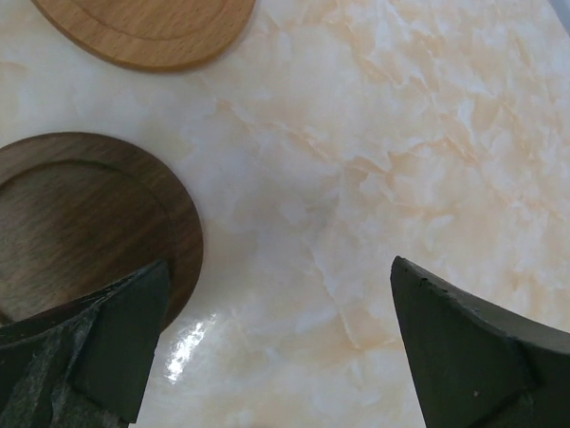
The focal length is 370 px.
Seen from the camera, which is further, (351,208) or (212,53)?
(351,208)

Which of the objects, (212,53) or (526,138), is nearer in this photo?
(212,53)

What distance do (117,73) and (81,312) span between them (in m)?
0.097

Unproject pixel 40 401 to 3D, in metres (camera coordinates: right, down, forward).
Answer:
(-0.047, 0.036, 0.071)

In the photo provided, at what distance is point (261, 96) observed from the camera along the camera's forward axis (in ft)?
0.550

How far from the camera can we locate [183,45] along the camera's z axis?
0.478 feet

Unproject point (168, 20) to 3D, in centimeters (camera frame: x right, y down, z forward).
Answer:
(-4.5, -7.5, 14.4)

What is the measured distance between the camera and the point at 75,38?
0.132 meters

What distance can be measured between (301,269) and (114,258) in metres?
0.085

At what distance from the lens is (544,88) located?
0.799ft

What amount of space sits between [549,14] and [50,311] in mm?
314

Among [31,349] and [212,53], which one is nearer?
[31,349]

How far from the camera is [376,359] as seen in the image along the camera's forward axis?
8.24 inches

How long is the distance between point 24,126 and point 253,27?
0.099 m

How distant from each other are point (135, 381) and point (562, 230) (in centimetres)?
29.6

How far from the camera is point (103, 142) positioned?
0.462 ft

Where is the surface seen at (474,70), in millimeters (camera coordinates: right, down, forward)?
(112, -85, 217)

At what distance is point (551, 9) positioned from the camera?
0.781ft

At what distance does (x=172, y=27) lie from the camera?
0.474 feet

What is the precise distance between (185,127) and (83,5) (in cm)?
5.4

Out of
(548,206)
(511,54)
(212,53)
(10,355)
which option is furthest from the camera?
(548,206)

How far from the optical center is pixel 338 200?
0.619ft

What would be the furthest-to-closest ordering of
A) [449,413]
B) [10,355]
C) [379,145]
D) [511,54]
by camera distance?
[511,54], [379,145], [449,413], [10,355]
